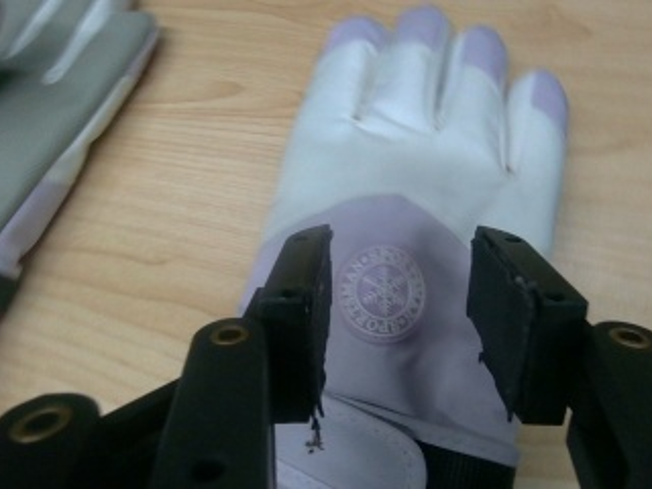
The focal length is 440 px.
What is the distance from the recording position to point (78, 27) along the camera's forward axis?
0.227 m

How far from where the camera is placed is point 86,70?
0.215m

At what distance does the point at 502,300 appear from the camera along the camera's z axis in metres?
0.079

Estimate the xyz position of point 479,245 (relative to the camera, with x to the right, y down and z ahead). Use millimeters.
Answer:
(32, 0, 90)

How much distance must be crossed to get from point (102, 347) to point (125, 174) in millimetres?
81

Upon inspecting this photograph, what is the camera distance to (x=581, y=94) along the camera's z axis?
0.635 ft

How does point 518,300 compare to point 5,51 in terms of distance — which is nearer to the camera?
point 518,300

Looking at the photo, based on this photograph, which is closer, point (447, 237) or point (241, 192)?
point (447, 237)

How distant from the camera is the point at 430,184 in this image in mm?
147

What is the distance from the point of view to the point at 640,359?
0.196 ft

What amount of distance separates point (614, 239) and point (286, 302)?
154 millimetres

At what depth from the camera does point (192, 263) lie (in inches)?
7.63

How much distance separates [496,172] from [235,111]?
0.132 m

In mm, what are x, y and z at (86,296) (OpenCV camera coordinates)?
(-102, 22, 196)

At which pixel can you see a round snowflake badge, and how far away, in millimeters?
(386, 292), 130 millimeters

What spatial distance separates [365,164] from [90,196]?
135 millimetres

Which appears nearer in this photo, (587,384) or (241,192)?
(587,384)

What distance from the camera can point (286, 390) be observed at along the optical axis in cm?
7.6
